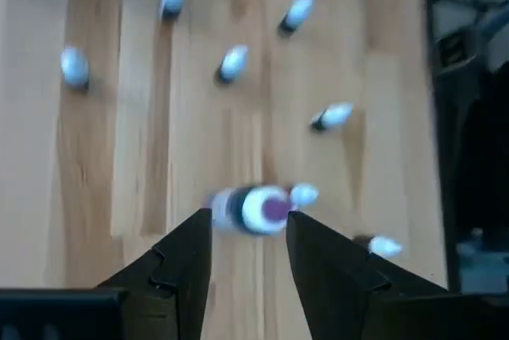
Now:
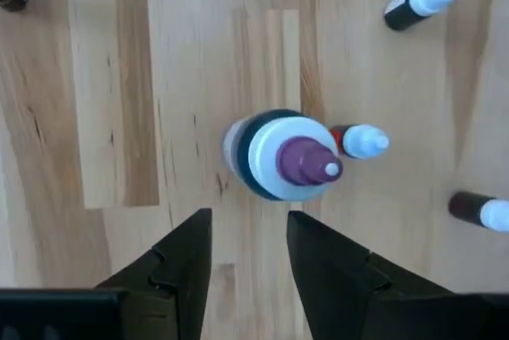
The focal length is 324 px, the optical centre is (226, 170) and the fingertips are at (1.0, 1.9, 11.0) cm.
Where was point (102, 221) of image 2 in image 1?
[121, 248]
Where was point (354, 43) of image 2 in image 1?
[292, 140]
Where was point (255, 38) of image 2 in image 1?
[235, 131]
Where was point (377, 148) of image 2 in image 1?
[310, 199]
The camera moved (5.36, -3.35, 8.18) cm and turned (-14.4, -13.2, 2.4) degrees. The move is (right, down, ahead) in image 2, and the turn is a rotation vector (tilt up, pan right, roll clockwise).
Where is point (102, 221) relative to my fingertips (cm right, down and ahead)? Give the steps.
Match in image 1: (121, 248)
Lens distortion: small
Corrected for the turn = (121, 248) rotated by (14.4, 13.2, -2.4) degrees = (203, 166)
Parallax in x = 203 - 102 = 101 px
Pixels from centre = 203 - 226 = -23 px
Depth = (focal length × move right - pixels from centre × move ahead) / parallax = (324 × 5.36 - (-23) × 8.18) / 101 = (1736.64 - (-188.14)) / 101 = 1924.78 / 101 = 19.1 cm
Right of the camera = (x - centre x) × depth / focal length = (102 - 226) × 19.1 / 324 = -7.3 cm
Down from the camera = (y - centre y) × depth / focal length = (221 - 170) × 19.1 / 324 = 3.0 cm
From the fingertips = (right, down, depth) - fingertips = (-7.3, 3.0, 19.1) - (1.0, 1.9, 11.0) = (-8.3, 1.1, 8.1) cm
Between the fingers? no
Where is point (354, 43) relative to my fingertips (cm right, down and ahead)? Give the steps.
Match in image 1: (292, 140)
Lens distortion: small
Corrected for the turn = (292, 140) rotated by (14.4, 13.2, -2.4) degrees = (379, 43)
Parallax in x = 379 - 354 = 25 px
Pixels from centre = 379 - 226 = 153 px
Depth = (focal length × move right - pixels from centre × move ahead) / parallax = (324 × 5.36 - 153 × 8.18) / 25 = (1736.64 - 1251.54) / 25 = 485.1 / 25 = 19.4 cm
Right of the camera = (x - centre x) × depth / focal length = (354 - 226) × 19.4 / 324 = 7.7 cm
Down from the camera = (y - centre y) × depth / focal length = (43 - 170) × 19.4 / 324 = -7.6 cm
From the fingertips = (right, down, depth) - fingertips = (7.7, -7.6, 19.4) - (1.0, 1.9, 11.0) = (6.7, -9.5, 8.4) cm
Between the fingers? no
